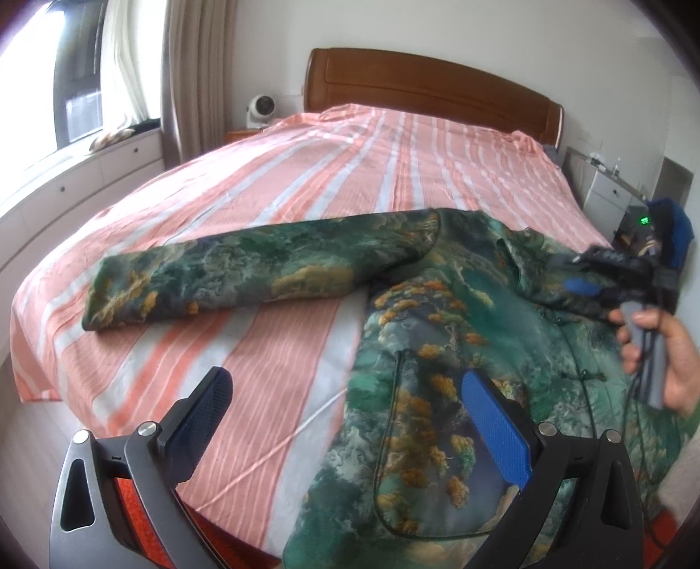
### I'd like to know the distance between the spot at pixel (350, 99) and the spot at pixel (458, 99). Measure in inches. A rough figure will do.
29in

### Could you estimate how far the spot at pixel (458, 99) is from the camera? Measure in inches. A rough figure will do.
56in

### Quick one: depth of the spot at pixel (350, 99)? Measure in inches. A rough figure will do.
63in

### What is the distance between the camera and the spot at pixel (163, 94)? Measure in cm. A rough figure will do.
123cm

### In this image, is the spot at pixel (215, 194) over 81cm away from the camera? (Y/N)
N

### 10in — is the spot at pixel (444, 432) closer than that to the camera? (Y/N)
Y

